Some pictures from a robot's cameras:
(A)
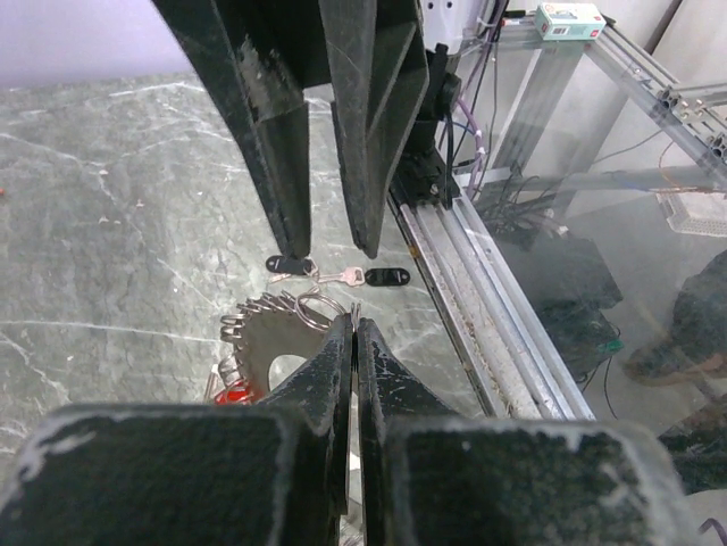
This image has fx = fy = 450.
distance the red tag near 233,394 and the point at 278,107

~298 millimetres

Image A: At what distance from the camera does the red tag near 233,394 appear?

~385 millimetres

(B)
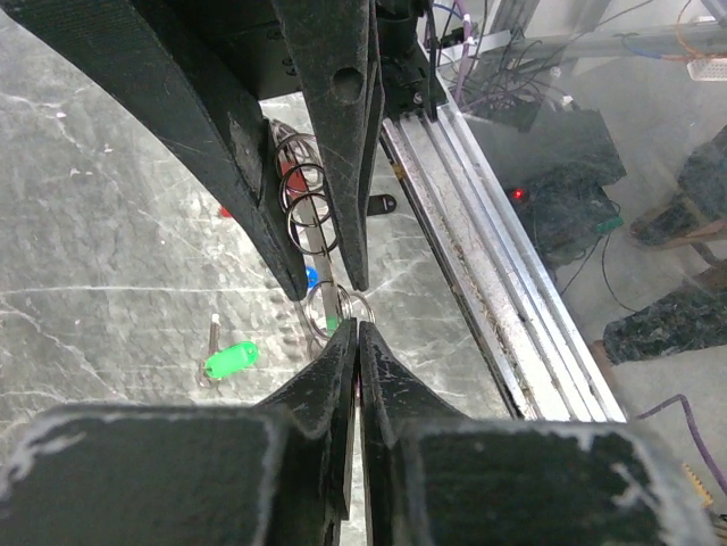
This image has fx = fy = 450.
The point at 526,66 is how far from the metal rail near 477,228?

~233 millimetres

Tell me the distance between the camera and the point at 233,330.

~423 millimetres

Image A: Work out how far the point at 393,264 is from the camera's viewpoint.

~487 millimetres

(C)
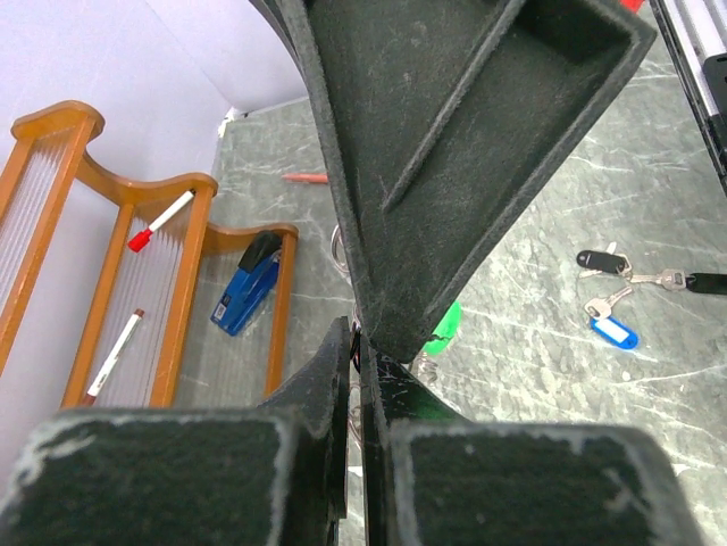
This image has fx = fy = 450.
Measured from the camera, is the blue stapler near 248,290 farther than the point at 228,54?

No

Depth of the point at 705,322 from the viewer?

~434 millimetres

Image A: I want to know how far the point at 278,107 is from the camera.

~147 millimetres

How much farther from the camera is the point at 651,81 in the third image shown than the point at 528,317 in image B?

125 millimetres

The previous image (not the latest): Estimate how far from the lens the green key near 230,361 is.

~410 millimetres

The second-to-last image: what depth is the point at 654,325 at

~440 millimetres

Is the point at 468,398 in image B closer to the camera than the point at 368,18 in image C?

No

